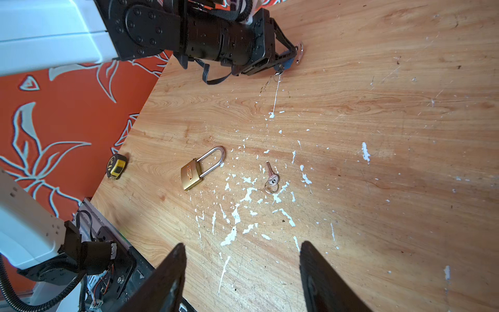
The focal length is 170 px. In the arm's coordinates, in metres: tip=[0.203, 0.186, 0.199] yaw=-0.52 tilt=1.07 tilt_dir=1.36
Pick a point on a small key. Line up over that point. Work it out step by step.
Small key: pixel (279, 71)
Where the gripper would land: (309, 254)
Gap right in the picture ≈ 0.005 m (measured in the arm's xy plane; from this camera angle, the point appears left of the landing spot)
Gap up in the picture ≈ 0.307 m
Picture right, in the arm's axes = (cos(yaw), sin(yaw)) = (cos(-0.52), sin(-0.52)) = (0.868, -0.497)
Picture up, in the arm's axes = (-sin(yaw), cos(yaw)) = (0.497, 0.868)
Move = gap right × picture right + gap up × picture up = 0.005 × (0.868, -0.497) + 0.307 × (0.497, 0.868) = (0.157, 0.264) m
Target = tip + move = (0.203, 0.186) + (0.157, 0.264) = (0.360, 0.450) m
Length of the move = √(0.157² + 0.264²) = 0.307 m
Lined up to begin with (within 0.02 m)? 0.307 ≥ 0.02, so no
